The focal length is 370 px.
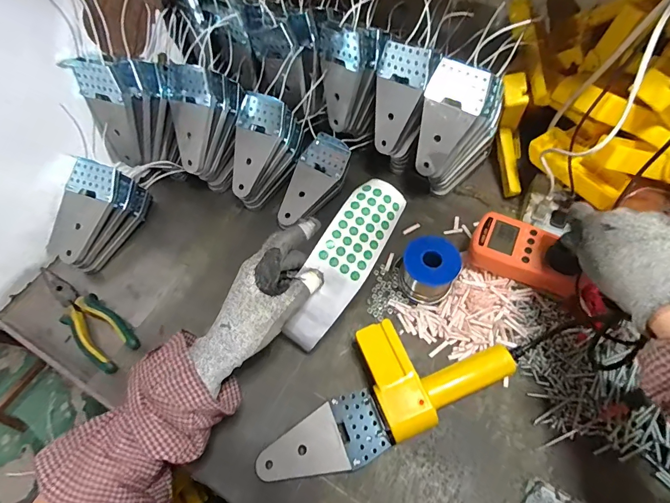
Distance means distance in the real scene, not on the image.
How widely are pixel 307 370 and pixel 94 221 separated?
33.7 cm

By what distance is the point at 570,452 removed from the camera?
0.388 metres

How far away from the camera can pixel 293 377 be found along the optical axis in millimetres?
438

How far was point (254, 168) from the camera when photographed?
517mm

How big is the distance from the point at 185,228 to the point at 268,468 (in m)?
0.338

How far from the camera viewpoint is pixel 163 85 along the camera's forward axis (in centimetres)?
49.0

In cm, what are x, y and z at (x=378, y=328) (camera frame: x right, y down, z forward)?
(4.8, 8.4, 40.9)

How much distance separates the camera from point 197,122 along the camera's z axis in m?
0.492

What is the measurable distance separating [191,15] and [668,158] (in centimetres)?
61.2

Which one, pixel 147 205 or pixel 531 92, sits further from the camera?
pixel 147 205

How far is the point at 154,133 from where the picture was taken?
0.514 metres

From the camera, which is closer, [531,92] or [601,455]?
[601,455]

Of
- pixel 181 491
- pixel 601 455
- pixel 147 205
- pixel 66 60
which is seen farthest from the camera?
pixel 181 491

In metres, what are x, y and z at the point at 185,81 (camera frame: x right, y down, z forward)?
(-0.195, -0.221, 0.487)

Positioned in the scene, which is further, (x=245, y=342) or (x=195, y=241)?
(x=195, y=241)

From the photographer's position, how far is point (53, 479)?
30.6 centimetres

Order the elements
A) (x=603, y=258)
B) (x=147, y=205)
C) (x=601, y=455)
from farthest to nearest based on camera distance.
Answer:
1. (x=147, y=205)
2. (x=601, y=455)
3. (x=603, y=258)

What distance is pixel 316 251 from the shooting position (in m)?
0.382

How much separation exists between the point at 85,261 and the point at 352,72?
435 millimetres

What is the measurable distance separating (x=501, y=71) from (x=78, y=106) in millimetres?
523

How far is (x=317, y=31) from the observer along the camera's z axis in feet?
1.574

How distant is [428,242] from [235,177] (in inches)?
10.92

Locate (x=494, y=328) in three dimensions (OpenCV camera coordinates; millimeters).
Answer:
(189, 91, 444)
